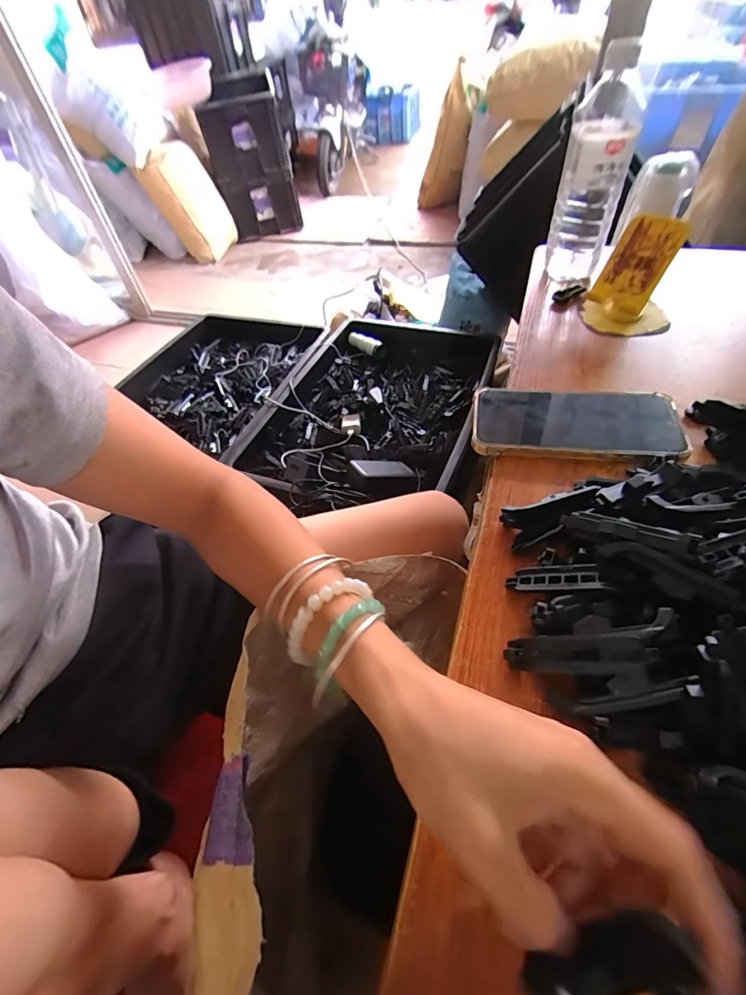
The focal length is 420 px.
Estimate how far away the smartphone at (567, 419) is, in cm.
36.6
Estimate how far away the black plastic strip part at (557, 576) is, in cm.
27.0
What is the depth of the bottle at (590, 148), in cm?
48.1
